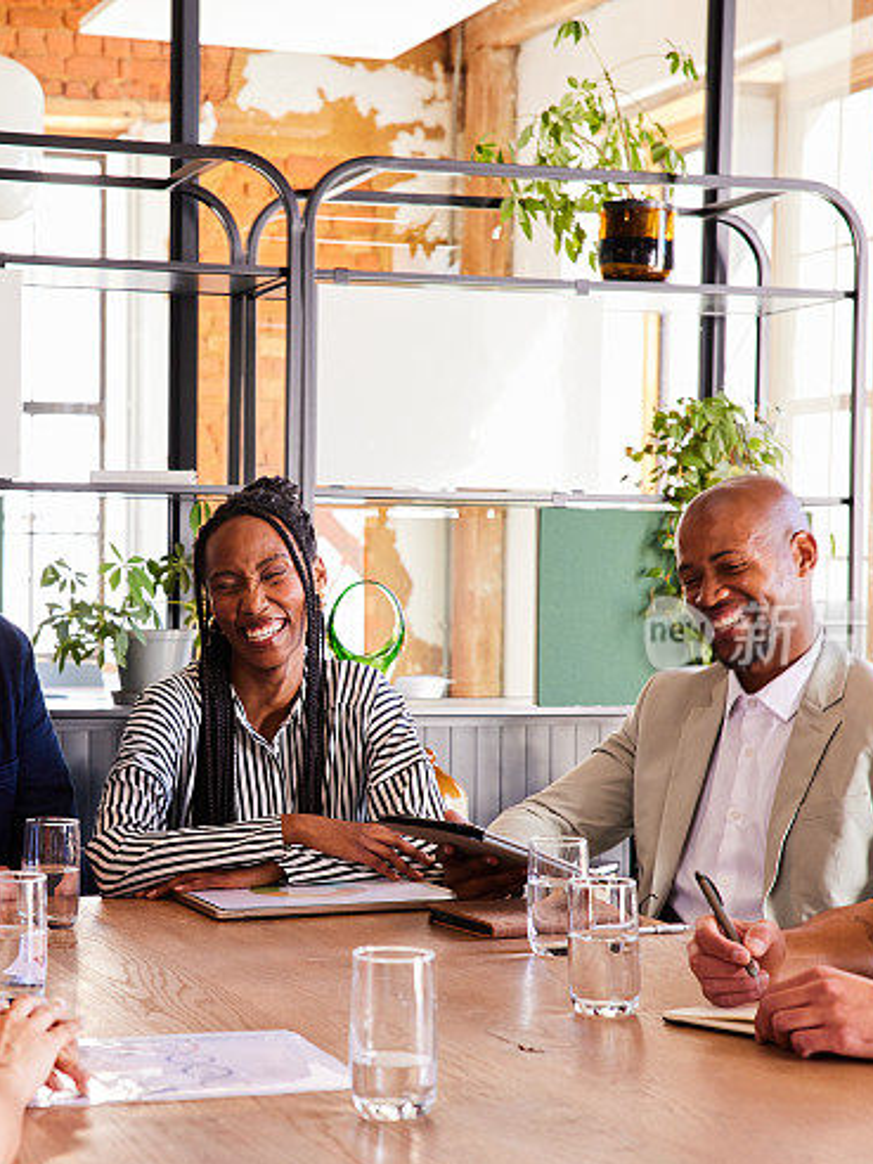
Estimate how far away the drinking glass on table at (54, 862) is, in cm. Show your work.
Opposite edges: (56, 816), (52, 928)
Real size: about 13.7 cm
Apparent size = sqrt((56 - 52)^2 + (928 - 816)^2) = 112 px
Focal length: about 1790 px
Depth = focal length * real size / apparent size = 1790 * 13.7 / 112 = 219.0 cm
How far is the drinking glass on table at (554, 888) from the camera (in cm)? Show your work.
Opposite edges: (558, 835), (552, 955)
Real size: about 13.5 cm
Apparent size = sqrt((558 - 552)^2 + (955 - 835)^2) = 120 px
Depth = focal length * real size / apparent size = 1790 * 13.5 / 120 = 201.4 cm
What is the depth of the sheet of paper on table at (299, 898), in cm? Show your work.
Opposite edges: (189, 907), (451, 893)
Real size: about 34.9 cm
Apparent size = sqrt((451 - 189)^2 + (907 - 893)^2) = 262 px
Depth = focal length * real size / apparent size = 1790 * 34.9 / 262 = 238.4 cm
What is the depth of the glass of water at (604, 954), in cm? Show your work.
Opposite edges: (608, 874), (608, 1018)
Real size: about 14.0 cm
Apparent size = 1018 - 874 = 144 px
Depth = focal length * real size / apparent size = 1790 * 14.0 / 144 = 174.0 cm
